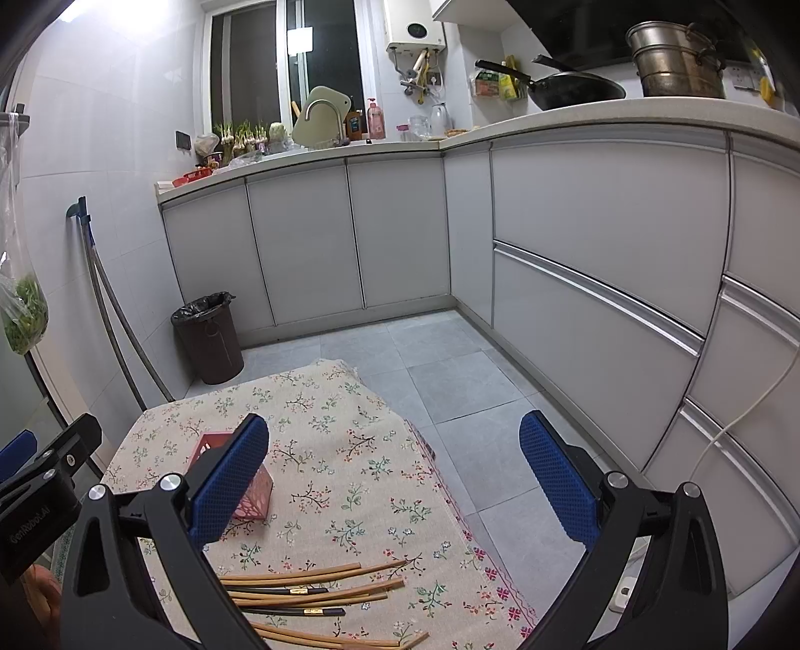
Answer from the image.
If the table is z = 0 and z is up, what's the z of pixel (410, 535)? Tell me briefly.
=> It's 0.0 in up.
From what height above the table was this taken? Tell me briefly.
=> It's 13.8 in up.
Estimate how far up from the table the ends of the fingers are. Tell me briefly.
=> The drop is 10.1 in.
